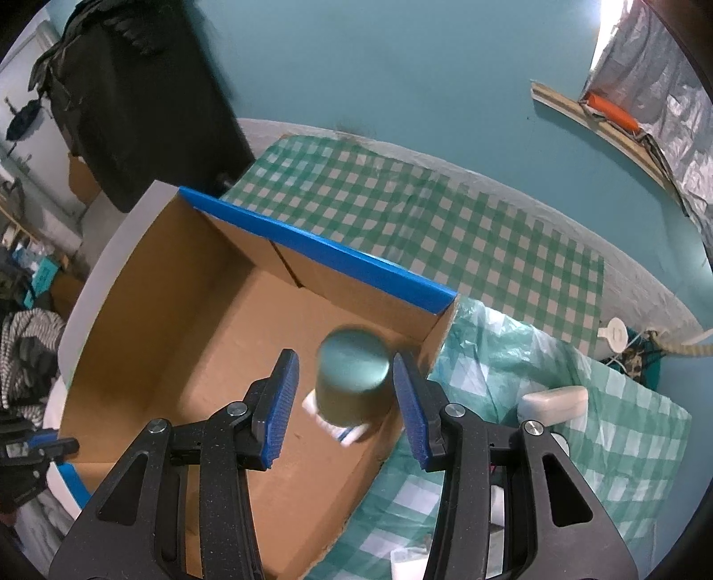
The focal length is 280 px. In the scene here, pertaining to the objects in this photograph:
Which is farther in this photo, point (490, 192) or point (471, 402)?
point (490, 192)

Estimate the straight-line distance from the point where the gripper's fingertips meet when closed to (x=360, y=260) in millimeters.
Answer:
52

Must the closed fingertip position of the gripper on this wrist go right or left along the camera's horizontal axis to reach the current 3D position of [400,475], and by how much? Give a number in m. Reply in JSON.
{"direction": "right", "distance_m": 0.044}

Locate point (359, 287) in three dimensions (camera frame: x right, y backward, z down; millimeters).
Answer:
(9, -173, -1)

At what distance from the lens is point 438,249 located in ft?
2.05

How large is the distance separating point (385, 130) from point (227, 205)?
2.241ft

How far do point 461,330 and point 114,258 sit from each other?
1.616ft

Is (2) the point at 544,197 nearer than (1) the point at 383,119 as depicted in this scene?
Yes

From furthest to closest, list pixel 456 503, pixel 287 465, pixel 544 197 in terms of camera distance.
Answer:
1. pixel 544 197
2. pixel 287 465
3. pixel 456 503

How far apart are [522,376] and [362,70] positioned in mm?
717

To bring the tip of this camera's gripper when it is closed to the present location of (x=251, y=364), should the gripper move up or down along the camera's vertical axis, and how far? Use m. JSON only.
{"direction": "down", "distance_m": 0.033}

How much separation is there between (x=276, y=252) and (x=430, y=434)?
16.6 centimetres

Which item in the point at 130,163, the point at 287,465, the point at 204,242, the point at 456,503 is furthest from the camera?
the point at 130,163

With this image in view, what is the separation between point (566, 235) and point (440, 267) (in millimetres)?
413

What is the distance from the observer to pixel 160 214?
0.18 meters

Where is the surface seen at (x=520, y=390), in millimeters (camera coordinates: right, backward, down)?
(156, -195, 90)

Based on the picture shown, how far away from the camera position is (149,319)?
206 mm

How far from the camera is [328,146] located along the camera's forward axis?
80.6 cm

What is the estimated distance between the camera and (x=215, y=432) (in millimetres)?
66

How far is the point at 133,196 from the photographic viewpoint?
0.78 meters

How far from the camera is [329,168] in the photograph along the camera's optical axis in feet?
2.59

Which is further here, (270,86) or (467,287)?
(270,86)

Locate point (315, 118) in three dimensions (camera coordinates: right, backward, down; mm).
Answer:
(-97, -768, -555)

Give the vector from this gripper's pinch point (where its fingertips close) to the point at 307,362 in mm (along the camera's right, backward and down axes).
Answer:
(-34, -102, 27)

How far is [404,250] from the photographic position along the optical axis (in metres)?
0.62

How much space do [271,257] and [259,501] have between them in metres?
0.22

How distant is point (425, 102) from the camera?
1.760ft
